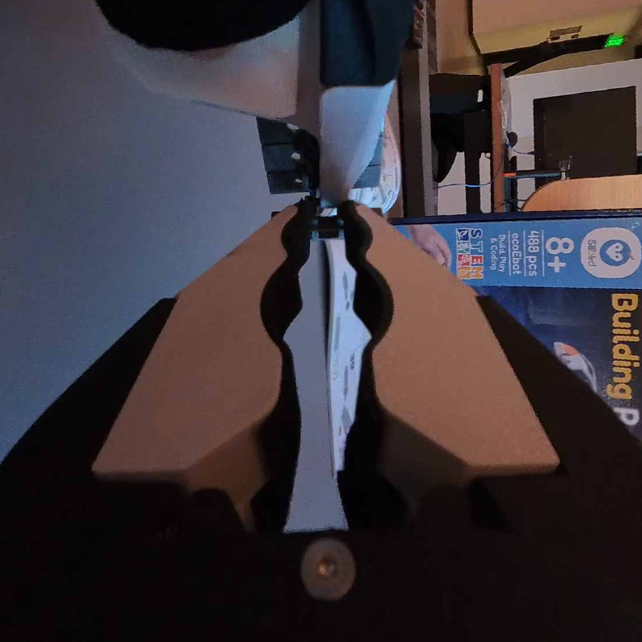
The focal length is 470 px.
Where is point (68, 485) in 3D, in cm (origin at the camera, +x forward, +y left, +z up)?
(6.8, 3.3, -2.1)

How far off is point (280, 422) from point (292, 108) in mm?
68

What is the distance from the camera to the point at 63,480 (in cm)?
6.8

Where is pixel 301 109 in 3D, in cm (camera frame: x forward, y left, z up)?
(10.2, 0.5, 5.0)

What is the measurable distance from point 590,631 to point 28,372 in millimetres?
143

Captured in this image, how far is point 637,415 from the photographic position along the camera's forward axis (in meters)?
0.396

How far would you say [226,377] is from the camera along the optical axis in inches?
3.16

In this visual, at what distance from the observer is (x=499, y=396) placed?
0.076m

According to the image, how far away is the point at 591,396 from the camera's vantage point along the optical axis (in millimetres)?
76

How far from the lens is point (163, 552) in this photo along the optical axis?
57 millimetres

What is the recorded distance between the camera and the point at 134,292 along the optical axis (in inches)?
6.76

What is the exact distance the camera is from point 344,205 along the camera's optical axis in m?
0.126

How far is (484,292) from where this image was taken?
426 millimetres

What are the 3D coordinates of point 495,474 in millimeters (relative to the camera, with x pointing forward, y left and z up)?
(67, -24, -20)
